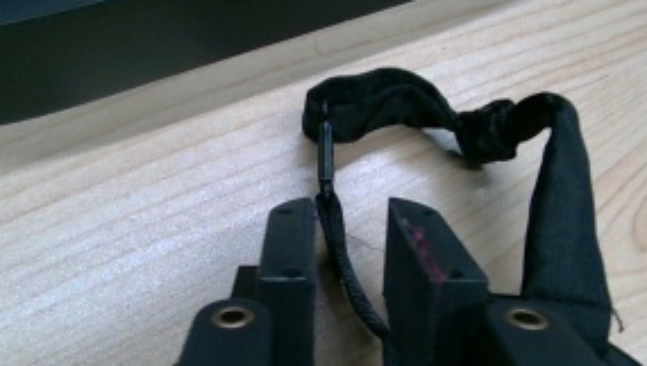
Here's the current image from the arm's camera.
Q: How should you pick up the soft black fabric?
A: Pinch it gently and lift slowly.
Q: Depth estimate for the black fabric strap @ <564, 208>, please. Report lengths in centimeters. Return JSON.
A: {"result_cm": 9.1}
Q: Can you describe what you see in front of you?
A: I see a pale wooden surface with a twisted, knotted length of black fabric lying on it, joined to a thin black cord. My two dark gripper fingers are at the bottom of the view, and one has a reddish mark on it. There is also something dark along the top left.
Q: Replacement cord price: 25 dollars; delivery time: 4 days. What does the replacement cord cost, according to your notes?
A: The replacement cord costs 25 dollars.
